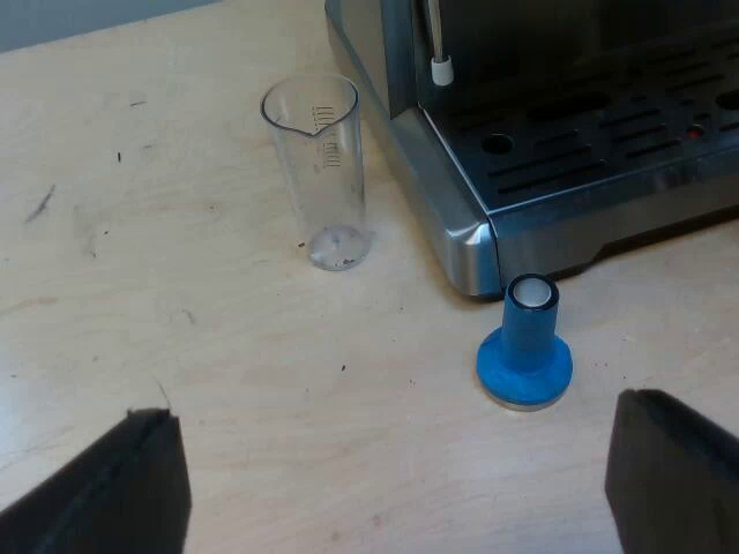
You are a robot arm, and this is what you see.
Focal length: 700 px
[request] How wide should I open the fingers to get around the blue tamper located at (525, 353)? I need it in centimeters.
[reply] 4.2 cm
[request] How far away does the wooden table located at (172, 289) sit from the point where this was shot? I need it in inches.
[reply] 17.7 in
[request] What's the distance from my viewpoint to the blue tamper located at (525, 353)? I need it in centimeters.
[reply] 35.0 cm
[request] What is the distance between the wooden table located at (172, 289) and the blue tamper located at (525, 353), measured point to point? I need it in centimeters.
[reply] 23.1 cm
